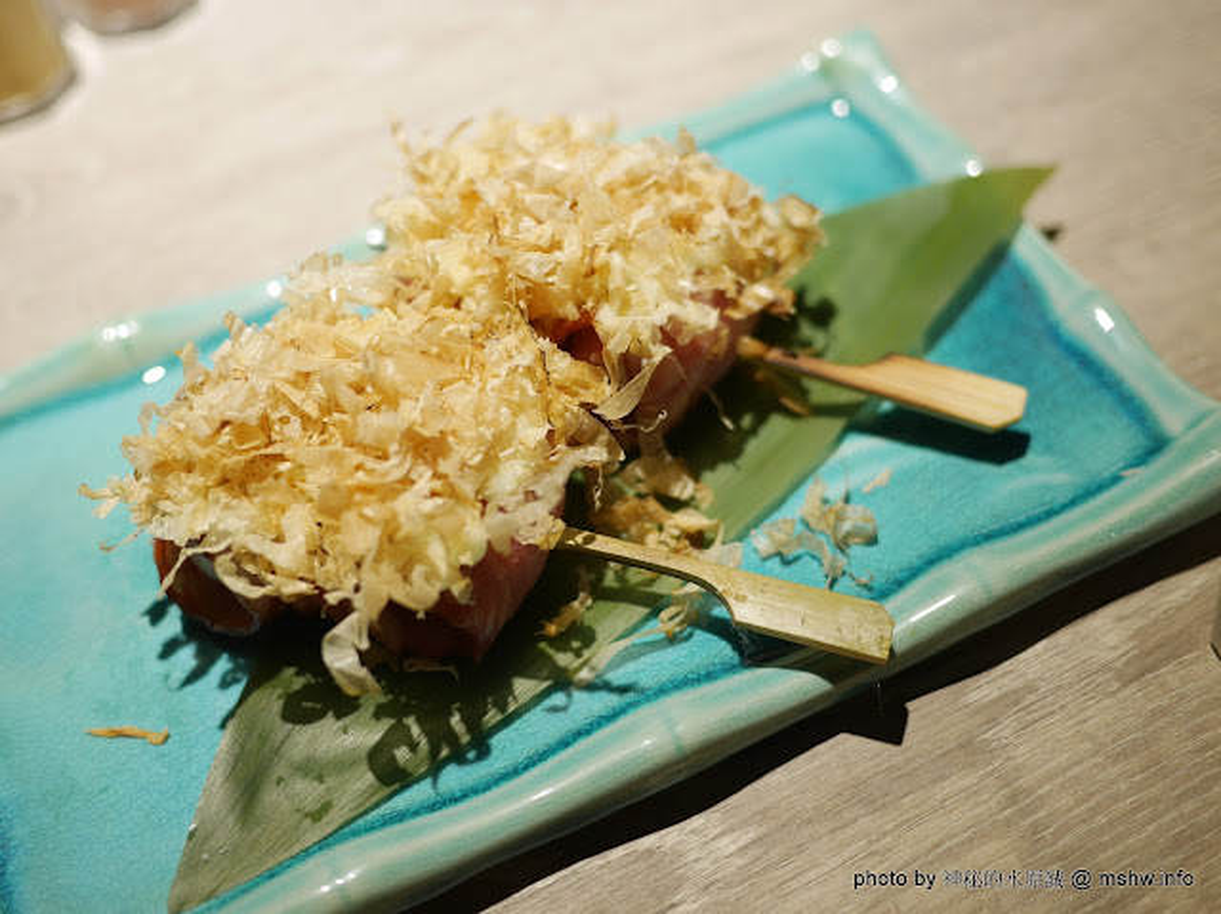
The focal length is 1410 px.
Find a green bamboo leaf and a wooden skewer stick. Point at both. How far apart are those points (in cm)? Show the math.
Green bamboo leaf: at (857, 321), depth ≈ 25.8 cm
Wooden skewer stick: at (762, 600), depth ≈ 20.8 cm
Gap in the image plane ≈ 5.1 cm
Depth gap = 25.8 - 20.8 = 5.0 cm
Distance = √(gap in the image plane² + depth gap²) = √(5.1² + 5.0²) = 7.1 cm
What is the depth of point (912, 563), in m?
0.22
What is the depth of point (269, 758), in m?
0.21
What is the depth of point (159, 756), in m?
0.21
